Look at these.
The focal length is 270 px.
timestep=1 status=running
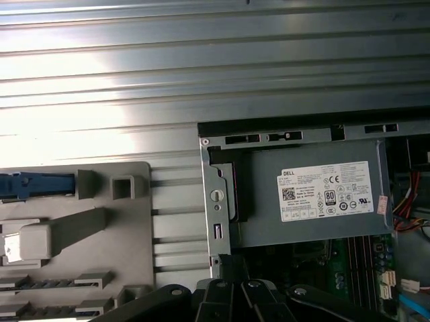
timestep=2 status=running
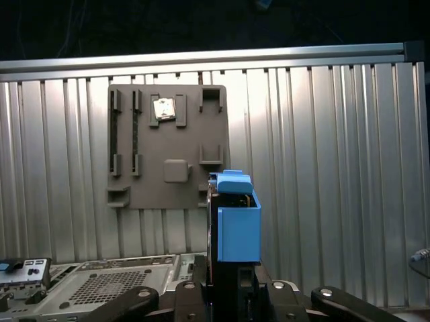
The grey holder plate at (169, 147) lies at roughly 47 centimetres from the camera.
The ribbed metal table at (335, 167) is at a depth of 49 centimetres.
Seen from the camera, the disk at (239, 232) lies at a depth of 12 centimetres.
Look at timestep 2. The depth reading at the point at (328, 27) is 135 centimetres.
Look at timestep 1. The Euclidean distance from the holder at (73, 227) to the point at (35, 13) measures 32 centimetres.
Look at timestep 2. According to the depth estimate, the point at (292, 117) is 48 centimetres from the camera.
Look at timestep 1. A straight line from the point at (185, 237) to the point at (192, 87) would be 21 centimetres long.
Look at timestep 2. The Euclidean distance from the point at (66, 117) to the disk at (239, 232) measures 46 centimetres.
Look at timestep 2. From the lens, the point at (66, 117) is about 47 centimetres away.
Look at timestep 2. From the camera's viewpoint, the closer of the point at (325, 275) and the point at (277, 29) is the point at (325, 275).
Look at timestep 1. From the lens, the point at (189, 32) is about 38 centimetres away.
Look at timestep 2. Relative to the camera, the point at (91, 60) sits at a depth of 47 centimetres.
